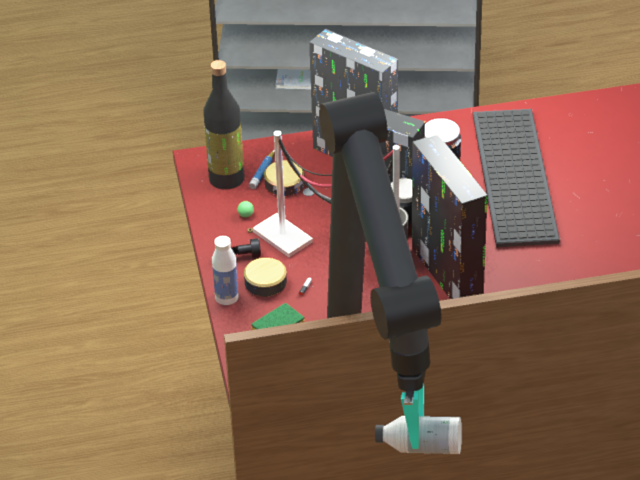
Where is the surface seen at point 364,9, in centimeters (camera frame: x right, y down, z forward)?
(11.5, -59.8, 521.9)

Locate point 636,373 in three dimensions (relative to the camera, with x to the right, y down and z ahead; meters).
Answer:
(0.598, 0.252, 3.801)

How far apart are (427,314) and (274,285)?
0.863 metres

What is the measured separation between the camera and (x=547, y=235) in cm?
410.1

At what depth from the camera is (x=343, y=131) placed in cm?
324.4

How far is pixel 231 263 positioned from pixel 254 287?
9.1 centimetres

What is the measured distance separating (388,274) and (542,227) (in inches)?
39.28

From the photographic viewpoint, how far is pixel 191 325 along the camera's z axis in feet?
17.045

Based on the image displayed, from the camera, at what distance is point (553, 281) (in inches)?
158.41

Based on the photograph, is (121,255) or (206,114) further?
(121,255)

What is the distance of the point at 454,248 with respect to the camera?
12.747ft

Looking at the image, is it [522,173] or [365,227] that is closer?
[365,227]

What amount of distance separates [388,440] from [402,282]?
31.6 cm

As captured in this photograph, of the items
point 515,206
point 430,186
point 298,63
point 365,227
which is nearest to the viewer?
point 365,227

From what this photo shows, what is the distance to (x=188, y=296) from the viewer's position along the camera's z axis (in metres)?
5.277

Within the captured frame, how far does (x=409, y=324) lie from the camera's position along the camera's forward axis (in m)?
3.168

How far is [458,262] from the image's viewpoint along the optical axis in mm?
3888
